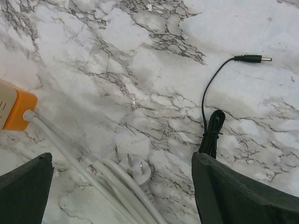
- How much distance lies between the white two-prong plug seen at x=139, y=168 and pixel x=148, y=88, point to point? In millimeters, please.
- about 92 millimeters
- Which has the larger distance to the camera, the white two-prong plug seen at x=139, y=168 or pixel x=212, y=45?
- pixel x=212, y=45
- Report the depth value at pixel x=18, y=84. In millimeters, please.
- about 300 millimeters
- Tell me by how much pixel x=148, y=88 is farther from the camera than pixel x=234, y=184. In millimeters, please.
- about 187 millimeters
